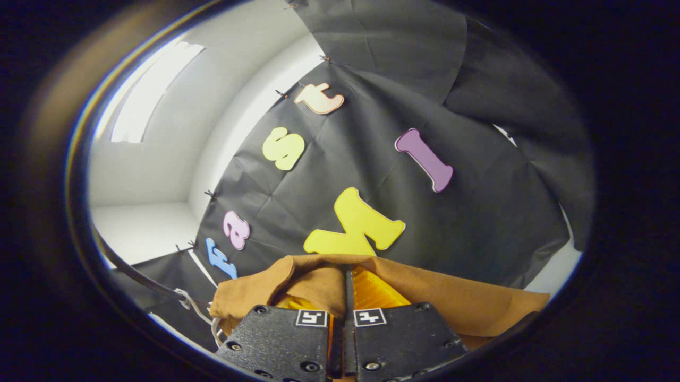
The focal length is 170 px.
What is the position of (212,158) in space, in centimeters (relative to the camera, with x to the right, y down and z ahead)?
(-121.3, -38.9, 123.6)

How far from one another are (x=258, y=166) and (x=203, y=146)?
51.48 inches

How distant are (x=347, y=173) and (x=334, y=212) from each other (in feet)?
0.601

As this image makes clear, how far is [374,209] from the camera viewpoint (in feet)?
2.063

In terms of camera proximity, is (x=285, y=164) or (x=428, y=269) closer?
(x=428, y=269)

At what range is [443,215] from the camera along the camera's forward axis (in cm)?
55.6

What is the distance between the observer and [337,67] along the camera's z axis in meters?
0.849

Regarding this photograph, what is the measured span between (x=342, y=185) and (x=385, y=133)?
313 mm

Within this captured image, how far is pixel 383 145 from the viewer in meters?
0.652

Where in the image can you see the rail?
[138, 278]

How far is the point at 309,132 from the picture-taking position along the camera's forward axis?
0.786 metres

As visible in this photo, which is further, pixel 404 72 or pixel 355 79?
pixel 355 79

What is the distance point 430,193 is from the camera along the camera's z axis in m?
0.576

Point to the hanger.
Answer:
[204, 315]

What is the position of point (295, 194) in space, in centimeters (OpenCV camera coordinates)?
(-20.5, -0.4, 73.7)

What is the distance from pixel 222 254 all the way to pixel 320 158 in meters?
0.881

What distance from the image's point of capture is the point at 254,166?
0.838 metres

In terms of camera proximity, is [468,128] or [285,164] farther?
[285,164]

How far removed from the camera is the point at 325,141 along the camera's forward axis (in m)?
0.746
